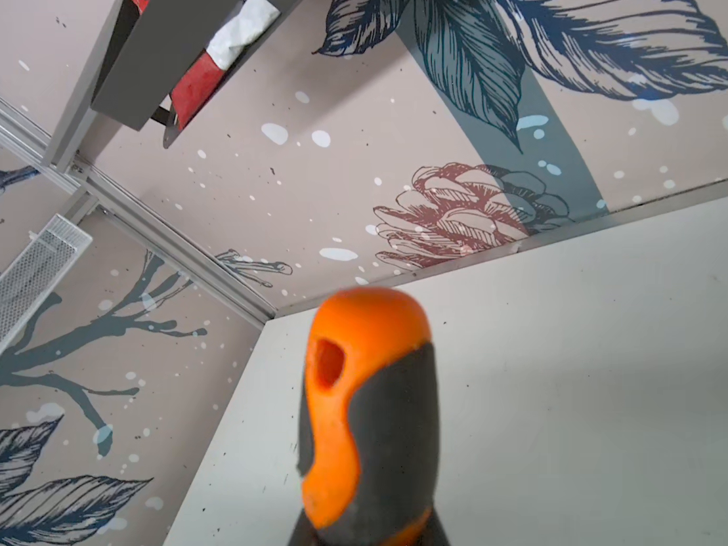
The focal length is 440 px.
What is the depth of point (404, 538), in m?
0.07
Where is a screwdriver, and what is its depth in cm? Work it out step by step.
Position in the image: (367, 464)
Edge pixels: (302, 480), (436, 480)
Span in the image = 436 - 302 = 134 px
True span ~ 2.2 cm
Depth = focal length * true span / span in the image = 440 * 2.2 / 134 = 7.2 cm
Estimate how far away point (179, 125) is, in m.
0.34
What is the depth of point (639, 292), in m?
0.36
